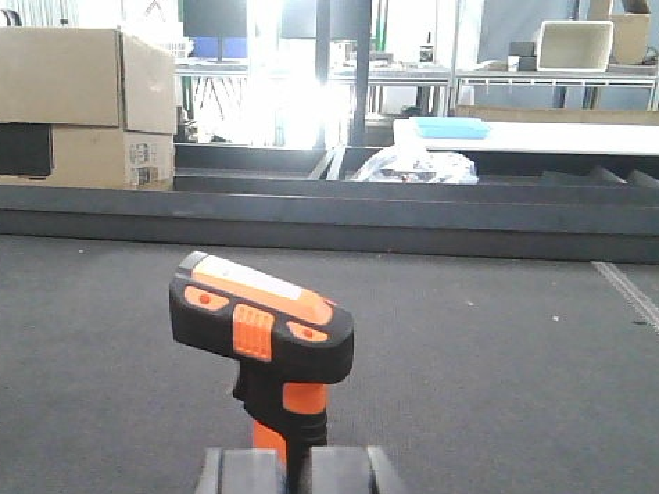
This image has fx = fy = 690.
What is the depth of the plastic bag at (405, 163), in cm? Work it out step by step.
Real span ≈ 27.0 cm
Edges: (365, 162), (475, 165)
Span in the image = sqrt((475 - 365)^2 + (165 - 162)^2) = 110 px
Depth = focal length * real span / span in the image = 690 * 27.0 / 110 = 169.4 cm
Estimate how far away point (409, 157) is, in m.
1.72
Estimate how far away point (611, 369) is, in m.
0.66
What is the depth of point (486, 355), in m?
0.69
